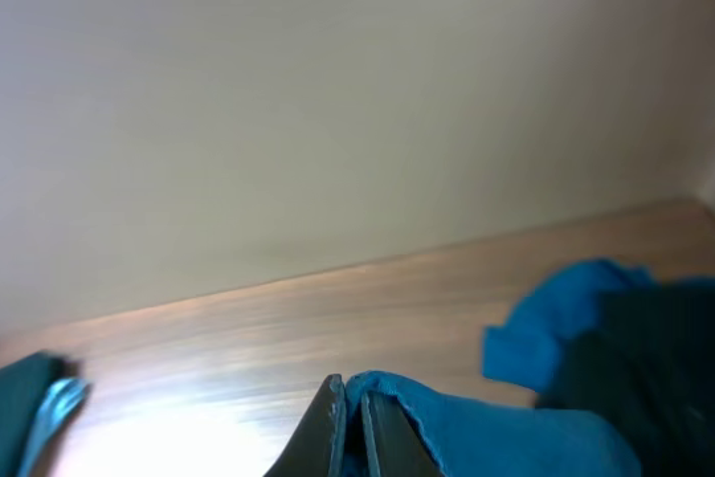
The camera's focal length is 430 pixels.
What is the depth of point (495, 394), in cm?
59.1
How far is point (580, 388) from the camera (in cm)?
54.1
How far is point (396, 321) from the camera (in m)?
0.71
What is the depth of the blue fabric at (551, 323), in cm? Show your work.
Physical span ≈ 24.5 cm
Edges: (494, 379), (615, 262)
Apparent span = √((615 − 494)² + (379 − 262)²) = 168 px
Depth = focal length × physical span ÷ apparent span = 430 × 24.5 ÷ 168 = 62.7 cm
